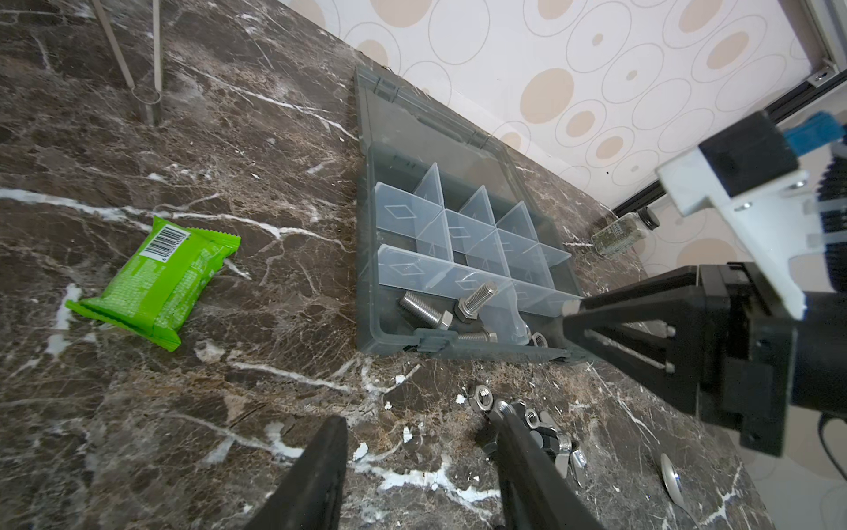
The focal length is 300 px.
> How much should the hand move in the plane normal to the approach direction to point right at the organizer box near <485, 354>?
6.4 centimeters to the right, then 10.9 centimeters down.
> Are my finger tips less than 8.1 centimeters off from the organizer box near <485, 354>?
No.
